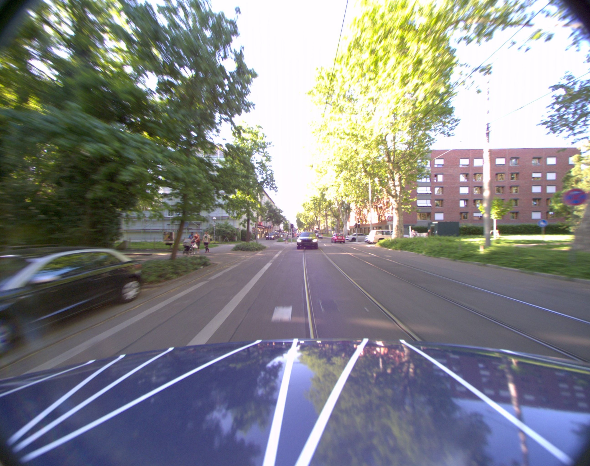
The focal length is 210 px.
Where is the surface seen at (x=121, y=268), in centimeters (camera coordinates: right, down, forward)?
(-421, 81, 501)

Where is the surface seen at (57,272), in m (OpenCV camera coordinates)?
(-4.48, 0.71, 3.89)

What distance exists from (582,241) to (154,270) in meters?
16.0

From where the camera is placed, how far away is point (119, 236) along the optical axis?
11.8 m

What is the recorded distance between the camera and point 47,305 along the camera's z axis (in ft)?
11.1

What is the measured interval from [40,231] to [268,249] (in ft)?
49.8

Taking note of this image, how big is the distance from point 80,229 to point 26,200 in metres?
2.09

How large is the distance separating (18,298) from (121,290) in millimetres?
1796

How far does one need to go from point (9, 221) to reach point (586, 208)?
22.7m

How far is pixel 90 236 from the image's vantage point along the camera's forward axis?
415 inches

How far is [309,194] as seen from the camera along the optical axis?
7444cm

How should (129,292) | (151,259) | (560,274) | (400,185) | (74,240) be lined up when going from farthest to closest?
(400,185)
(151,259)
(74,240)
(560,274)
(129,292)

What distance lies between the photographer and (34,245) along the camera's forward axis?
30.3ft

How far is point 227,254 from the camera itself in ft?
54.2

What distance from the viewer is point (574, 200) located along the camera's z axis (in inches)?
271

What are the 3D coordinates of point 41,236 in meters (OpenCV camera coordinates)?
(-11.49, 0.05, 9.35)

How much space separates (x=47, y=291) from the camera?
130 inches

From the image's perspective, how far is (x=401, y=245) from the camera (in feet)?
60.1

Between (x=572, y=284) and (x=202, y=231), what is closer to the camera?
(x=572, y=284)

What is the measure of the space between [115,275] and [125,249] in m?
18.2

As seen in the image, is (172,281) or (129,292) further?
(172,281)

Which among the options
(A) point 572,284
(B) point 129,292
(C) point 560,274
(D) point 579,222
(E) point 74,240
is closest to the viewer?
(B) point 129,292
